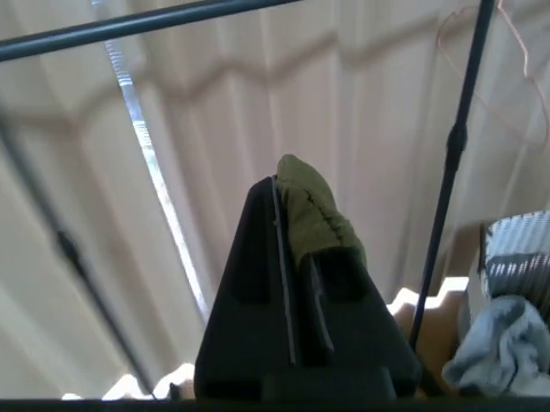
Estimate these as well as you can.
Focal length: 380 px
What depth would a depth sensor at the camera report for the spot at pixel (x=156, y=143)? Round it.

About 72 centimeters

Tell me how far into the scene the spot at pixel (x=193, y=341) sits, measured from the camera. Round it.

About 115 centimeters

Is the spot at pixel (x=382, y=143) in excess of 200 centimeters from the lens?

No

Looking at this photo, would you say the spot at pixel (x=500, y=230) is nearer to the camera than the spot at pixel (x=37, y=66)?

No

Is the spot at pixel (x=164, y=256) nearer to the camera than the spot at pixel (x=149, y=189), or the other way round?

The spot at pixel (x=149, y=189)

